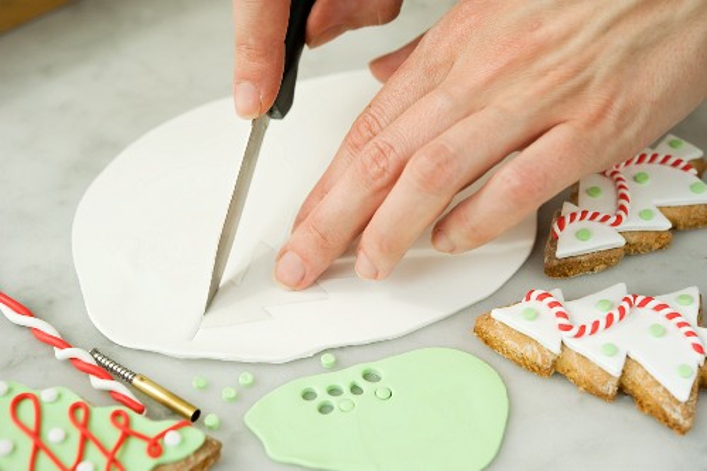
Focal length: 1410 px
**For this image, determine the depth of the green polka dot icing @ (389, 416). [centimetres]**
~49.4 centimetres

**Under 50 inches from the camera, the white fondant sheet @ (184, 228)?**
yes

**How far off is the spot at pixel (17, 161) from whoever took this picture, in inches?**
~24.0 inches

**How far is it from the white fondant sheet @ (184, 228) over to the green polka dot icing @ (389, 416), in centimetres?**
~12.7 centimetres

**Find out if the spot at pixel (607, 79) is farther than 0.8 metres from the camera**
no

